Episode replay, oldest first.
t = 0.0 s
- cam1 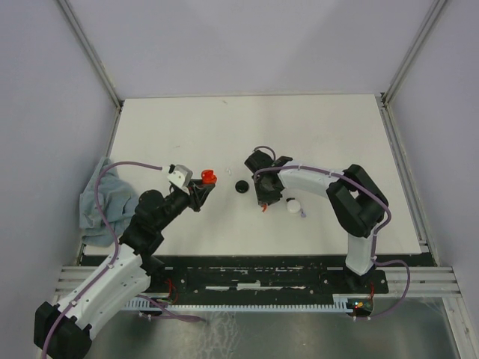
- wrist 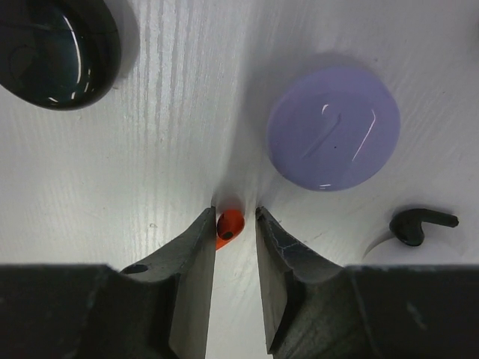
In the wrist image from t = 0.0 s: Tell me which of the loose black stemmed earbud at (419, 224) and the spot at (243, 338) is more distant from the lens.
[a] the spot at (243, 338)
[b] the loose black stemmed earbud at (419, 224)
a
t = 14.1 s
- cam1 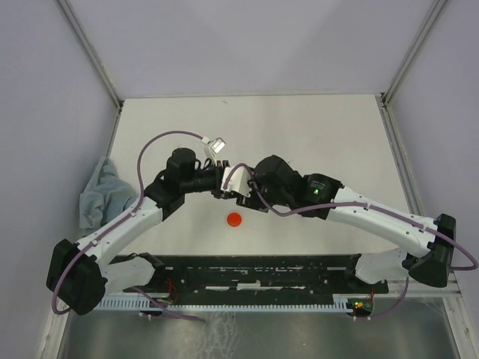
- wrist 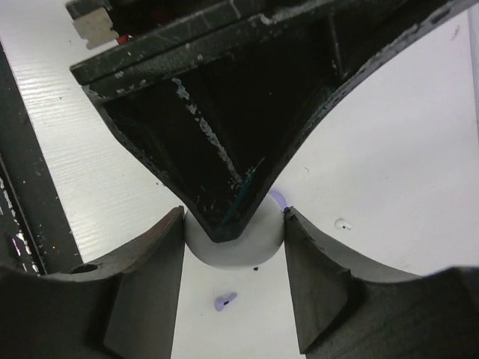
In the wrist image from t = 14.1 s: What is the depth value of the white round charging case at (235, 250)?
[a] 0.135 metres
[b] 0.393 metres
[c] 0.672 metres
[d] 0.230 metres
a
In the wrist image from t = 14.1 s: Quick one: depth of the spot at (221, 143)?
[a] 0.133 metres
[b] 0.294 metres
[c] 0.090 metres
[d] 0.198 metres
c
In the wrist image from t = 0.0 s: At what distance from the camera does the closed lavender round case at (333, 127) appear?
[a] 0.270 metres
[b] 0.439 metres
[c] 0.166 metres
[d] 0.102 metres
d
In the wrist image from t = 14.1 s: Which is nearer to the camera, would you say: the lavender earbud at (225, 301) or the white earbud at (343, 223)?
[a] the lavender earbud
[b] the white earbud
a
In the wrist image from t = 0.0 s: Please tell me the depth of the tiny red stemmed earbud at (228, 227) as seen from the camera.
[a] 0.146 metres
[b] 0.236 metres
a
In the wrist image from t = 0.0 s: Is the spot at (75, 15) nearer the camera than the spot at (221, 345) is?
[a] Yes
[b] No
a
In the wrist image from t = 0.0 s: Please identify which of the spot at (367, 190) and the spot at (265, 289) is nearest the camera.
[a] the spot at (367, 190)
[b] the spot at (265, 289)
b
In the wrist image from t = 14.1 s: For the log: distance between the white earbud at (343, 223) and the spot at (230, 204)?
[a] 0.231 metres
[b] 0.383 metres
b
